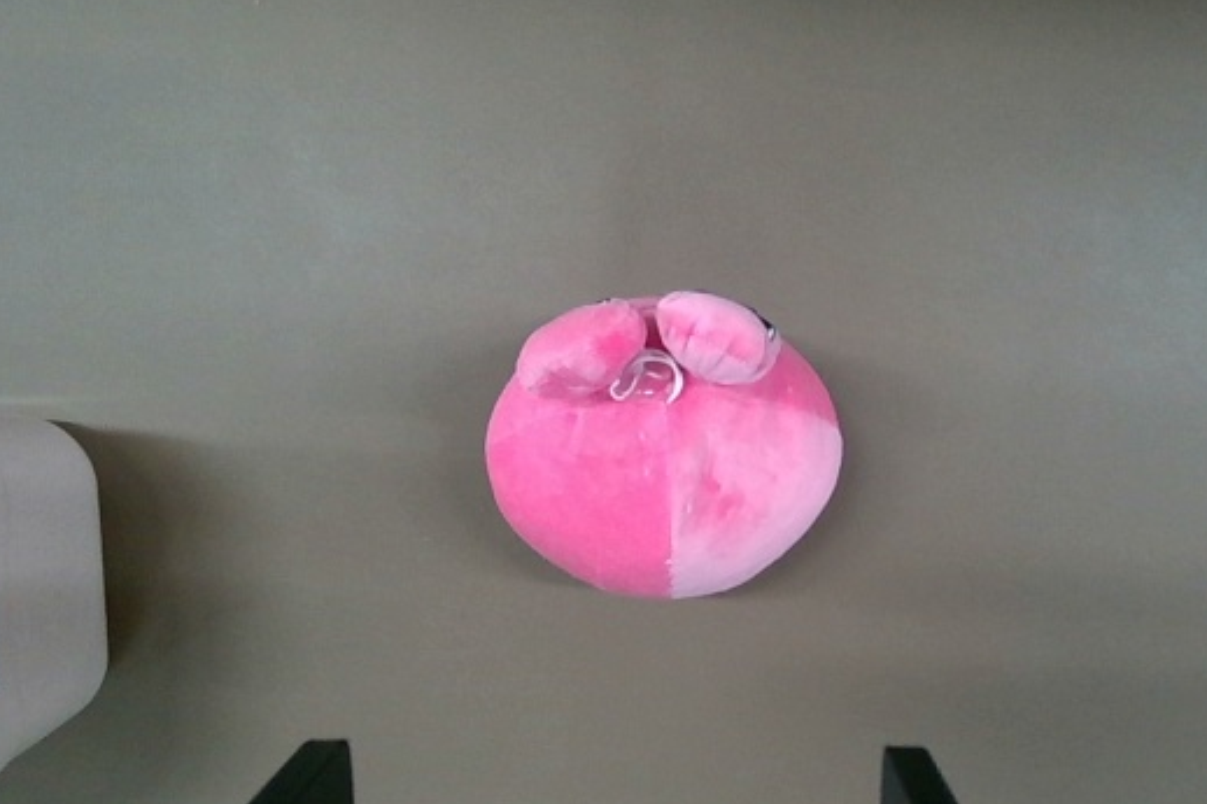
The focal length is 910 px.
Query: 10 in wide hole, the toy near x=662, y=448 pass or not
Write 1 for yes and 0 for no.
Result: 1
